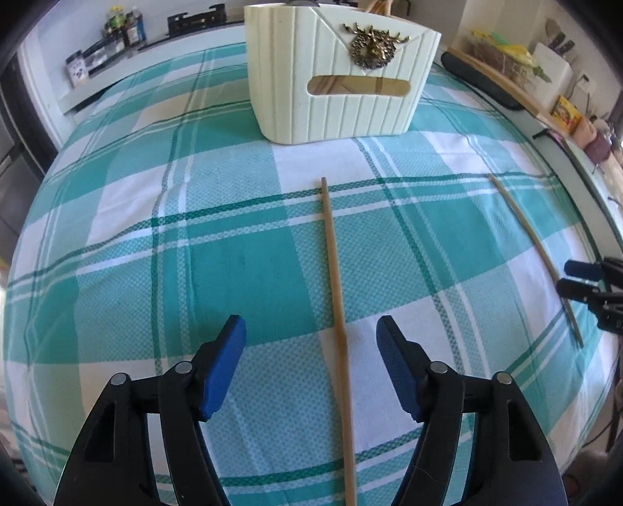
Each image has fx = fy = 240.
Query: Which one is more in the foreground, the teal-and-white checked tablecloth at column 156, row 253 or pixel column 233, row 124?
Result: The teal-and-white checked tablecloth at column 156, row 253
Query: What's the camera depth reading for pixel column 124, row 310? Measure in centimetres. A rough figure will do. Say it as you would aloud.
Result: Twelve centimetres
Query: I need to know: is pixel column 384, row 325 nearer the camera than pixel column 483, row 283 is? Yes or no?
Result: Yes
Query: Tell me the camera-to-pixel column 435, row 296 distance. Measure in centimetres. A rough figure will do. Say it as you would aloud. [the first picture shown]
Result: Fourteen centimetres
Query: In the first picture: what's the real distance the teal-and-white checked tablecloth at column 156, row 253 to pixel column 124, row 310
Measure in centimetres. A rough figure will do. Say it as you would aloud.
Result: Five centimetres
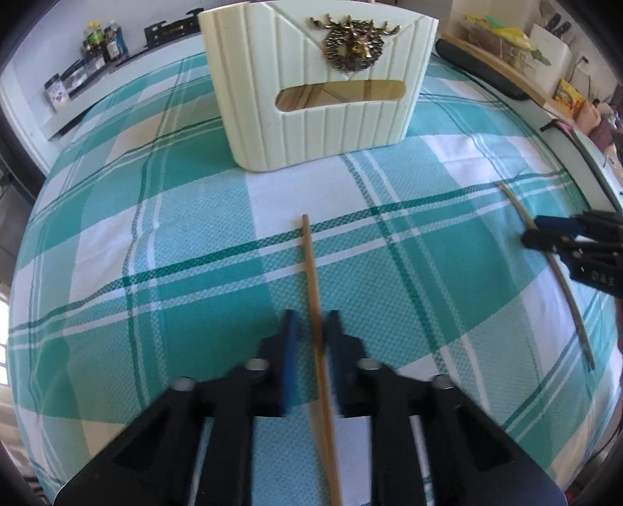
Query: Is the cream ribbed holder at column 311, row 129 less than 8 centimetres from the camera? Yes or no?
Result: No
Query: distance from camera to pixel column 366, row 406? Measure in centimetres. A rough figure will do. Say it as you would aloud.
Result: Seven centimetres
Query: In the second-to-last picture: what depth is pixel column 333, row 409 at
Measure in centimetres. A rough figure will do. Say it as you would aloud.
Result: Eleven centimetres
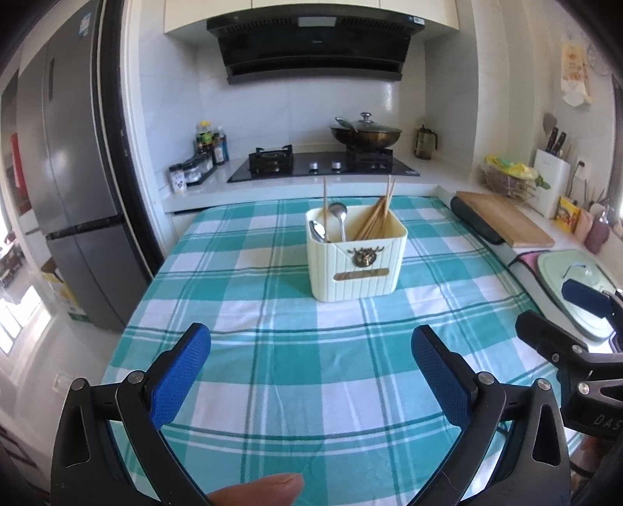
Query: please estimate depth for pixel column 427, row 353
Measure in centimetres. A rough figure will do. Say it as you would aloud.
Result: Nine centimetres
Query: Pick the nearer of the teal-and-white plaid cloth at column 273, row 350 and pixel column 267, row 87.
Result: The teal-and-white plaid cloth at column 273, row 350
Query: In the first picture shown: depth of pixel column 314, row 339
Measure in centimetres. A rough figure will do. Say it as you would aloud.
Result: Thirteen centimetres
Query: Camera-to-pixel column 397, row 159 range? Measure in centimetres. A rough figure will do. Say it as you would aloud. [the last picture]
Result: One hundred seven centimetres
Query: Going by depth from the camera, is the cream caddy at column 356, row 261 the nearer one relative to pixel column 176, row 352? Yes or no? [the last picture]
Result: No
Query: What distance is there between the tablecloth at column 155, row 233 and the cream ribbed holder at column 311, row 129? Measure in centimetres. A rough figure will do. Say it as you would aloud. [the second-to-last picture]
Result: Thirteen centimetres
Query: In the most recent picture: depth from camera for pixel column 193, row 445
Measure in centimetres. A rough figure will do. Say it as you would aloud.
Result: Twenty-one centimetres
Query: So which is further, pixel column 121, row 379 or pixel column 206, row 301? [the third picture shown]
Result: Pixel column 206, row 301
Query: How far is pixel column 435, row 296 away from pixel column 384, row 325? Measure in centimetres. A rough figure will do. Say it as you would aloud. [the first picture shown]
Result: Six centimetres
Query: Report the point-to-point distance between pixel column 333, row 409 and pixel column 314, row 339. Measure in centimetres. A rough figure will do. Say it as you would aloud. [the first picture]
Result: Four centimetres
